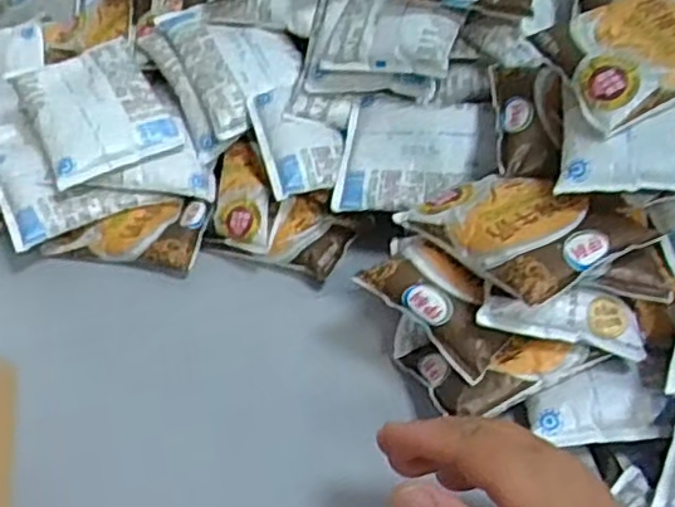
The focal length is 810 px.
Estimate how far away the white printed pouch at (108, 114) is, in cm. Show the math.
Endpoints: (48, 162), (178, 113)
Physical size ≈ 10.8 cm
Size in the image = √((178 - 48)² + (162 - 113)²) = 139 px
Depth = focal length × physical size / size in the image = 810 × 10.8 / 139 = 62.9 cm
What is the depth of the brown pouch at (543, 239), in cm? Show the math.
Endpoints: (394, 216), (661, 234)
Physical size ≈ 15.7 cm
Size in the image = √((661 - 394)² + (234 - 216)²) = 268 px
Depth = focal length × physical size / size in the image = 810 × 15.7 / 268 = 47.5 cm
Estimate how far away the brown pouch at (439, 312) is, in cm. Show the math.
Endpoints: (360, 271), (481, 379)
Physical size ≈ 9.5 cm
Size in the image = √((481 - 360)² + (379 - 271)²) = 162 px
Depth = focal length × physical size / size in the image = 810 × 9.5 / 162 = 47.5 cm
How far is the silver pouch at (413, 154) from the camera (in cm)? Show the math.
Endpoints: (342, 155), (496, 155)
Physical size ≈ 11.0 cm
Size in the image = 496 - 342 = 154 px
Depth = focal length × physical size / size in the image = 810 × 11.0 / 154 = 57.9 cm
